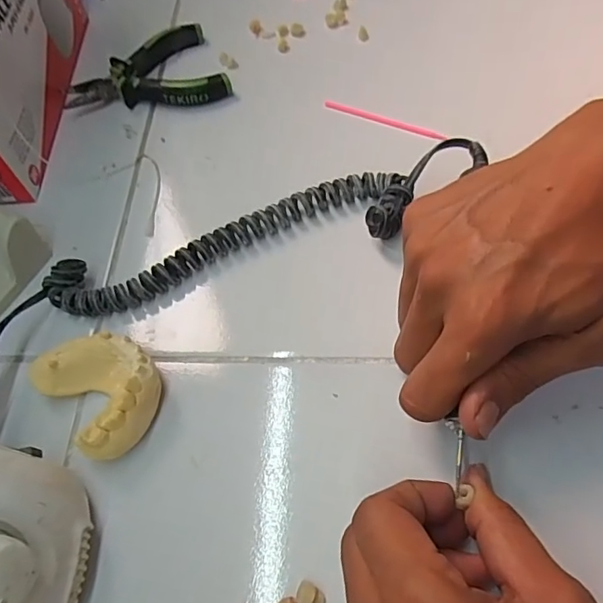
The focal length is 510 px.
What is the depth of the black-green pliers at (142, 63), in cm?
37.6
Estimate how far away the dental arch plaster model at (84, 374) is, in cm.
26.5
